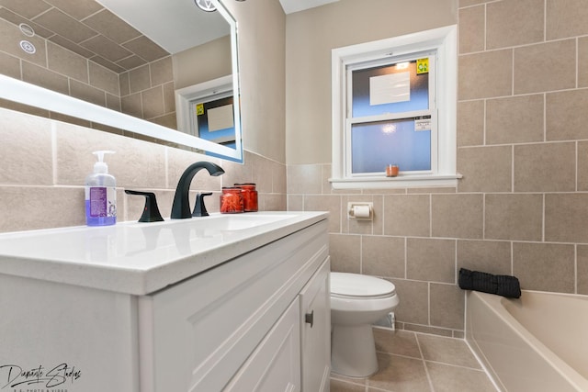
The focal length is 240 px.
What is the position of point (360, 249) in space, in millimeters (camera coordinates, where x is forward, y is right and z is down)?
(1712, 473, 378)

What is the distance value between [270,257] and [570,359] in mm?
1716

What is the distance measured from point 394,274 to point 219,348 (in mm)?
1557

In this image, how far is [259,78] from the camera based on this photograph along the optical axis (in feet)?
4.98

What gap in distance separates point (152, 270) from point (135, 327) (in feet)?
0.19

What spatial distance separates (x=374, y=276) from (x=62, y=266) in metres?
1.67

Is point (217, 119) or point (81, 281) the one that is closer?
point (81, 281)

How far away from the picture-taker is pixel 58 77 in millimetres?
584

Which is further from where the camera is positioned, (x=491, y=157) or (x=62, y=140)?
(x=491, y=157)

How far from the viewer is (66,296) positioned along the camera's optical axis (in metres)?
0.25

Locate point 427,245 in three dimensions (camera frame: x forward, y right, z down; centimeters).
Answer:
(158, 88, 33)

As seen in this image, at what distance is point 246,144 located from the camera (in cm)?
135

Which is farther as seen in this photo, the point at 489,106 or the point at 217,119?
the point at 489,106

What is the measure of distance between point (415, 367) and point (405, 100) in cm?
167

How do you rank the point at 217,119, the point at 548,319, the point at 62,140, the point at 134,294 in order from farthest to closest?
the point at 548,319 → the point at 217,119 → the point at 62,140 → the point at 134,294

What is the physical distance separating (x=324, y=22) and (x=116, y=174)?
5.93 feet

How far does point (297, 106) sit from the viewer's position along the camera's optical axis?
189 cm

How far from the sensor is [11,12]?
52 cm

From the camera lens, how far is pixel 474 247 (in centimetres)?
150

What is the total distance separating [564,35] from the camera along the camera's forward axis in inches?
53.1

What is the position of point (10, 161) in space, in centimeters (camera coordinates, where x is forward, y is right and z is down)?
(50, -59, -7)

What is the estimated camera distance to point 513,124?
1.44m

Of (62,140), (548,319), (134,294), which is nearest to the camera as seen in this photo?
(134,294)
